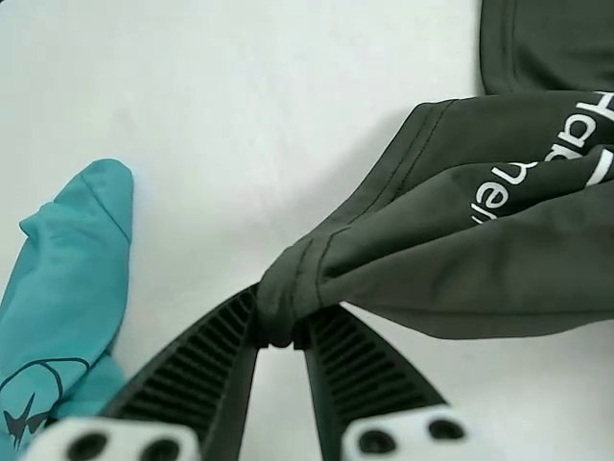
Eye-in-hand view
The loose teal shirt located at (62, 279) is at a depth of 33.0 cm.
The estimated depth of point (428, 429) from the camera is 7.6 cm.
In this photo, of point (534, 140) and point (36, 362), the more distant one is point (36, 362).
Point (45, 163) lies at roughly 36.6 cm from the camera.
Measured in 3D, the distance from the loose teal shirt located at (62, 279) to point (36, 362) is 6.2 cm.
